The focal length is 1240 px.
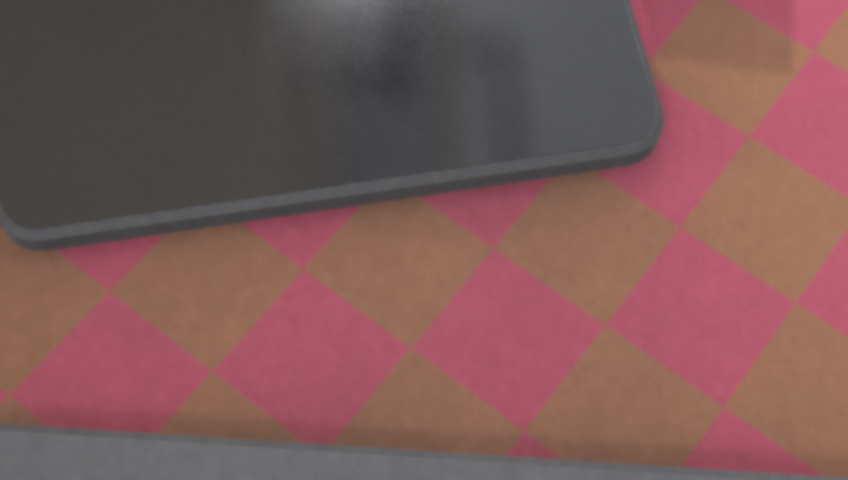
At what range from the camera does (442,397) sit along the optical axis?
0.25 meters

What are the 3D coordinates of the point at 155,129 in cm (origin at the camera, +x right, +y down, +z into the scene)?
(-5.7, -2.4, 26.3)

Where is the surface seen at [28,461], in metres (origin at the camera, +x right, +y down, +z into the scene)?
(-0.073, 0.041, 0.228)

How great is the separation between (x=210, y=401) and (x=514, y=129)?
8.5cm

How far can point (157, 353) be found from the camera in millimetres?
250

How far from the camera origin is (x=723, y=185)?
0.880 feet

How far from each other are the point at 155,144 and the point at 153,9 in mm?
35

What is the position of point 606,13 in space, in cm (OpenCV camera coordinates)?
(4.1, -5.1, 27.7)

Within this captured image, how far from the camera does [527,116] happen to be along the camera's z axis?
266 millimetres

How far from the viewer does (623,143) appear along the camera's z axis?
263 millimetres

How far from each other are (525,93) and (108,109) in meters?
0.09

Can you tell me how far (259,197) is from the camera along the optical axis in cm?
25.7

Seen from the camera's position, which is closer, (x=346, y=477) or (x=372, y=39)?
(x=346, y=477)

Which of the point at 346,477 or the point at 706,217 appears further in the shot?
the point at 706,217

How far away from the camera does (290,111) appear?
0.871 ft

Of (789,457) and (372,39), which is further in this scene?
(372,39)

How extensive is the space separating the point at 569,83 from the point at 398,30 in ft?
0.13

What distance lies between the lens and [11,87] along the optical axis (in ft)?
0.88

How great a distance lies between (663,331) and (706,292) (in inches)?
0.51

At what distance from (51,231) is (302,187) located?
0.05 metres

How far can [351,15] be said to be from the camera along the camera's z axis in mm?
276
